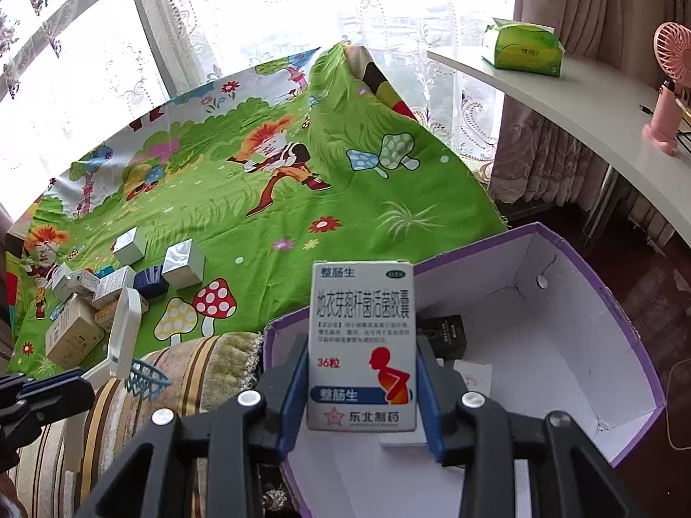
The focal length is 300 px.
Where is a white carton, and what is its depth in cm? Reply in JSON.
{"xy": [362, 320], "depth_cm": 11.1}
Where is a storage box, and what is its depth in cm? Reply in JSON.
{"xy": [560, 346], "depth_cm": 29.6}
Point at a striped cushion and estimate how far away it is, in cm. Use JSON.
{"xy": [207, 370], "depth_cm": 19.3}
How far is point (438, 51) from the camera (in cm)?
49.9
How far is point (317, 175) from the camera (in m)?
0.408
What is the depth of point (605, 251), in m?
1.016
